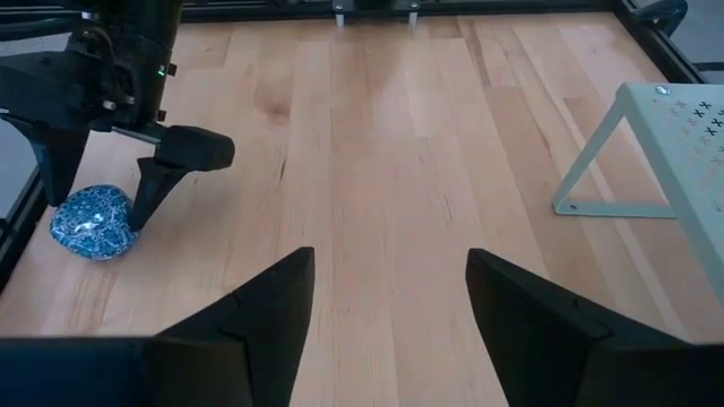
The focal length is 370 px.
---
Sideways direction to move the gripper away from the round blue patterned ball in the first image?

right

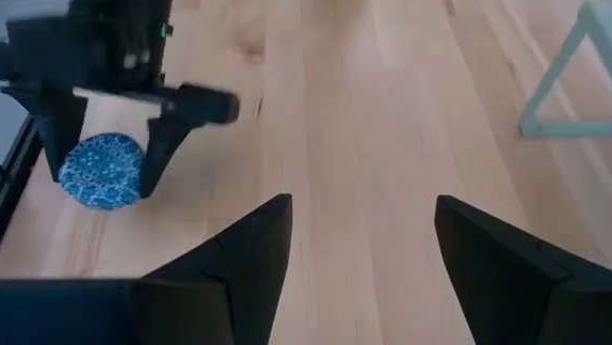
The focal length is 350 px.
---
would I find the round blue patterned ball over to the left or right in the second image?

left

